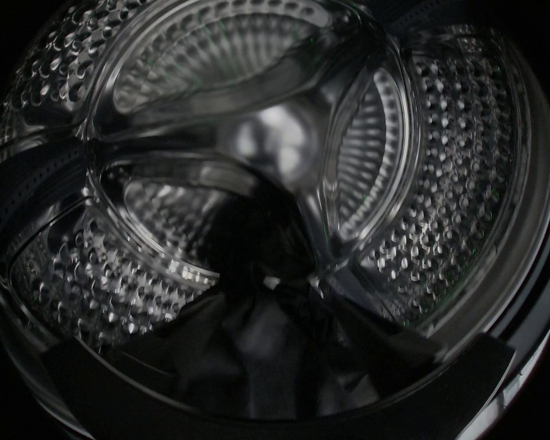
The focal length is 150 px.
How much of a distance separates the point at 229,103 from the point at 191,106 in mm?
37

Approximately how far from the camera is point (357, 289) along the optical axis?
0.211 meters

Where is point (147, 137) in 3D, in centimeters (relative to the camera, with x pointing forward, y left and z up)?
(11.8, 13.9, 8.9)

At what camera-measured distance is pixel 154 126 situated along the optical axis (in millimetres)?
113

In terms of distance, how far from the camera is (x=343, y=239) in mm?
245

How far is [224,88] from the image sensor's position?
4.04 inches

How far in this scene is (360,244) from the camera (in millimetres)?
253

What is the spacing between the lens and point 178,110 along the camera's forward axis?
0.109 metres

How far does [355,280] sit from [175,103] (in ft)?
1.145

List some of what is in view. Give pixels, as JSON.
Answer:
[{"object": "drum", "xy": [446, 143]}]

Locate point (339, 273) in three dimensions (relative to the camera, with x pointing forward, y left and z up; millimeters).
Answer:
(242, -114, -95)

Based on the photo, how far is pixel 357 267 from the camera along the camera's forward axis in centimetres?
25.3

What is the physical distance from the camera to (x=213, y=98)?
107 mm
